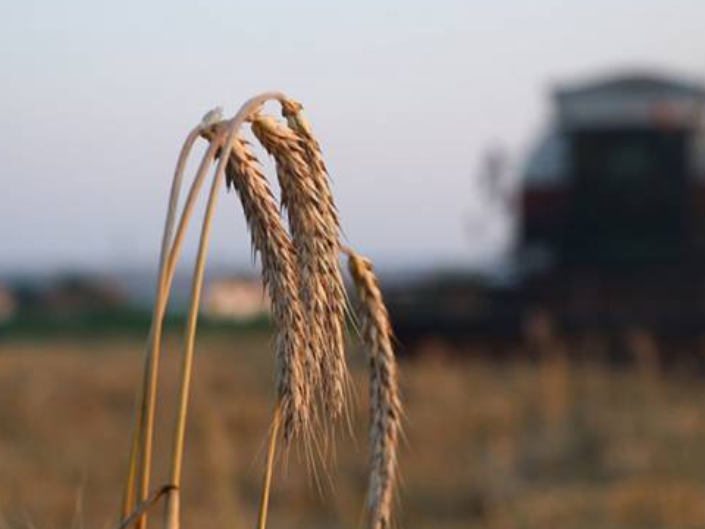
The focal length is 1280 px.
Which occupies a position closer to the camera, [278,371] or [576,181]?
[278,371]

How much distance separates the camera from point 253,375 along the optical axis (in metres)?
14.5

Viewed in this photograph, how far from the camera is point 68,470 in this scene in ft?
27.1

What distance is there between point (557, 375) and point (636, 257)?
21.2 feet

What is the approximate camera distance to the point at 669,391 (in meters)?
11.4

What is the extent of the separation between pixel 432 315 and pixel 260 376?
6.72 ft

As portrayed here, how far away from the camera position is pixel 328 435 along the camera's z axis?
1.00 metres

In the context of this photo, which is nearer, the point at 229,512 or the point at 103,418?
the point at 229,512

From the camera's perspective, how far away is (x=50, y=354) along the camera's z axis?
2042 cm

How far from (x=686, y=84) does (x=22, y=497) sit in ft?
43.1

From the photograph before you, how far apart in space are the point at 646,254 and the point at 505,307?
1.98 metres

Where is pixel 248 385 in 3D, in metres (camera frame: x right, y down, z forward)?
(-1.10, 1.28, 13.56)

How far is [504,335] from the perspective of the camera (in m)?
14.0

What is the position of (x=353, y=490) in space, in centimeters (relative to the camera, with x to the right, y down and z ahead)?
(0, 136, 773)

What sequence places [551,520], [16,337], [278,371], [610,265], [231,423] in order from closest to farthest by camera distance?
[278,371], [551,520], [231,423], [610,265], [16,337]

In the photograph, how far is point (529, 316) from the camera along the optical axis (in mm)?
13975

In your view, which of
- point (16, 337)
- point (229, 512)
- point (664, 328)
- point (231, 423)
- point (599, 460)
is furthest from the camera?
point (16, 337)

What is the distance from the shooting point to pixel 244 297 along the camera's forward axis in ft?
224

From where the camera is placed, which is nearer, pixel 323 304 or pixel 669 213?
pixel 323 304

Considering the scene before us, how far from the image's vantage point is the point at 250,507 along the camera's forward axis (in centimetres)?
710

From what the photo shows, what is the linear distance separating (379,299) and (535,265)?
1594cm

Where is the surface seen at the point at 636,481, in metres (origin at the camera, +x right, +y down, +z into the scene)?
(1.51, 1.15, 6.84)

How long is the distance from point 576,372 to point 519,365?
1.22m
